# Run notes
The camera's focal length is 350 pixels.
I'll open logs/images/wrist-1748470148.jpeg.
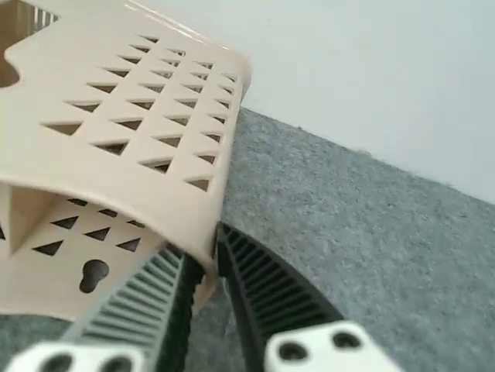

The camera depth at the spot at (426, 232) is thirty-four centimetres.
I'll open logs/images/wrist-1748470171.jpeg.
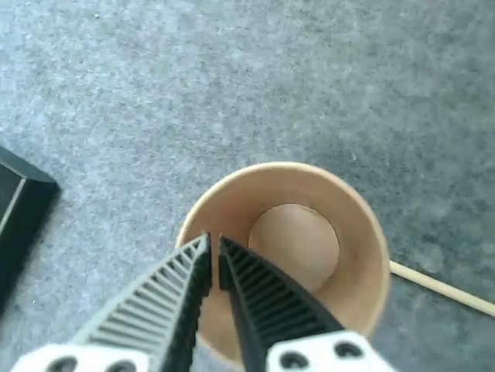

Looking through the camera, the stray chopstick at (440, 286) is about eighteen centimetres away.
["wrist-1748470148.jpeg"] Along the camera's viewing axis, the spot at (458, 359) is twenty-five centimetres out.
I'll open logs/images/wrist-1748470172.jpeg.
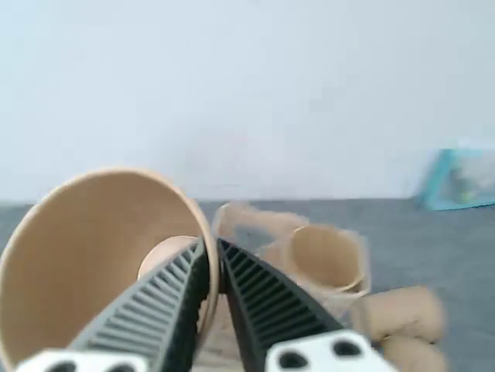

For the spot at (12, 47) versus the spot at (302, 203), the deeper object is the spot at (302, 203).
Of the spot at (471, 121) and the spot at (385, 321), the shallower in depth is the spot at (385, 321).
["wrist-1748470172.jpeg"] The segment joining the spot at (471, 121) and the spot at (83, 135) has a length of fifty-nine centimetres.
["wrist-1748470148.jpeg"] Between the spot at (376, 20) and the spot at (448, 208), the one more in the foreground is the spot at (376, 20).
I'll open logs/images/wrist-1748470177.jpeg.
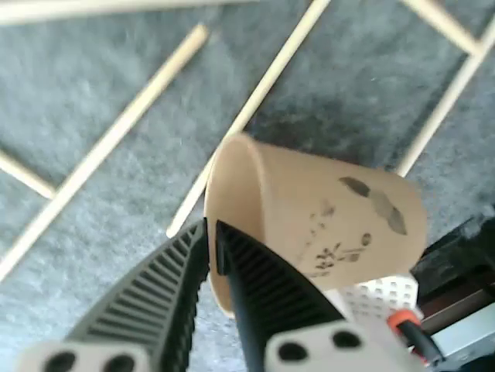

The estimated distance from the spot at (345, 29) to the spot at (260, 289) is twelve centimetres.
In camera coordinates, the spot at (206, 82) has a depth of sixteen centimetres.
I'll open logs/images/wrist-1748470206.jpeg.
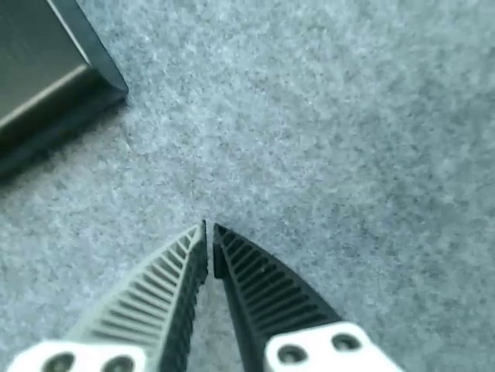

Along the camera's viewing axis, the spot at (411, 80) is twelve centimetres out.
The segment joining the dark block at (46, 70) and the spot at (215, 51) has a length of five centimetres.
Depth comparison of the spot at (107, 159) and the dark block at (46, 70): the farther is the spot at (107, 159).
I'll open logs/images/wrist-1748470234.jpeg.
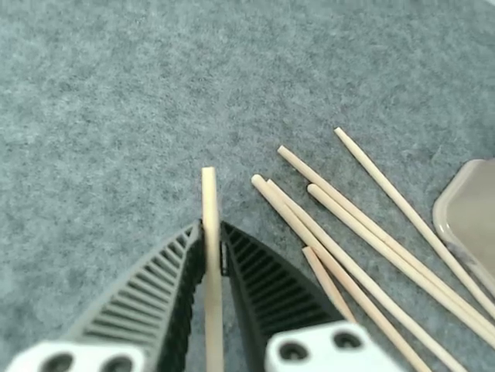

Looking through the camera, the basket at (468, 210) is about twenty-one centimetres away.
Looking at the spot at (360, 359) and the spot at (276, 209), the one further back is the spot at (276, 209).
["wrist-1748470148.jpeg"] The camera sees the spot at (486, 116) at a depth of thirty-one centimetres.
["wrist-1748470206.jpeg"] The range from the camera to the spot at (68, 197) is thirteen centimetres.
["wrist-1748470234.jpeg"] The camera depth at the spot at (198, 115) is nineteen centimetres.
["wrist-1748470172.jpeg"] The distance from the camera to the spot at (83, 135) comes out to forty-seven centimetres.
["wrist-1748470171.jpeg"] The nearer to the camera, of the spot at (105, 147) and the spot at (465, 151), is the spot at (465, 151).
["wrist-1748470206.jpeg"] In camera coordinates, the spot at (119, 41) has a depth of twelve centimetres.
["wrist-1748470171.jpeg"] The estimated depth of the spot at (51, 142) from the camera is twenty-three centimetres.
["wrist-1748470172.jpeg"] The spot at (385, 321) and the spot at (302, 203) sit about twenty-five centimetres from each other.
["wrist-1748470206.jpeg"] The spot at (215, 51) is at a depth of twelve centimetres.
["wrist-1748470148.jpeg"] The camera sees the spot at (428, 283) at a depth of twenty-nine centimetres.
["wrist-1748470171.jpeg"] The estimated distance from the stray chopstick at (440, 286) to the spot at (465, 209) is four centimetres.
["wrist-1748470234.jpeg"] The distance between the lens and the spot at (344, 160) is twenty centimetres.
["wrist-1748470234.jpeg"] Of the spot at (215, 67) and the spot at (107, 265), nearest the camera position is the spot at (107, 265).
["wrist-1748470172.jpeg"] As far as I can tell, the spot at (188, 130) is forty-nine centimetres from the camera.
